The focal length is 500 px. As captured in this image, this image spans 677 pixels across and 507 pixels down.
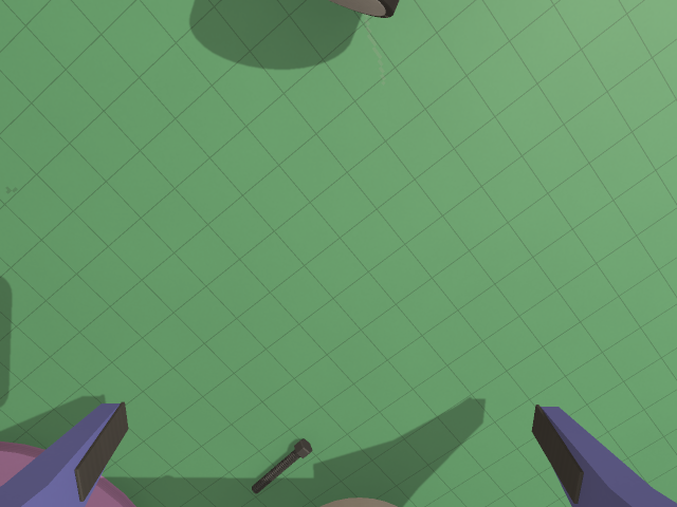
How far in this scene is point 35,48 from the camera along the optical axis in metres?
0.121

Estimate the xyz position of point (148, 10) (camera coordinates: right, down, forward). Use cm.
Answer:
(-4.5, -5.8, 11.9)

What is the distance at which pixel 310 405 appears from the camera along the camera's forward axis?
0.497ft

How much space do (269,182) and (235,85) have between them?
0.025m

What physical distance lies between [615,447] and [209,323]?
0.131 m

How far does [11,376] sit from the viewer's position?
0.148 metres

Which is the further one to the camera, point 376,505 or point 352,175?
point 376,505

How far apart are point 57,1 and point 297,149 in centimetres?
6.6

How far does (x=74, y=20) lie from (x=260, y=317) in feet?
0.288

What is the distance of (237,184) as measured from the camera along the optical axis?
0.431ft

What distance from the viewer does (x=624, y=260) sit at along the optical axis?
0.138 m

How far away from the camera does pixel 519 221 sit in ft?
0.442

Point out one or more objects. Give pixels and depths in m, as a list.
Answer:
- bolt (284,465): 0.154 m

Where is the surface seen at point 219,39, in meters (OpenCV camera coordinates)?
(-0.029, -0.052, 0.121)

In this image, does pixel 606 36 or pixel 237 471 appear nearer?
pixel 606 36

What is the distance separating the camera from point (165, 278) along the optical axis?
5.47 inches

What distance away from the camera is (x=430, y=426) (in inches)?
6.06
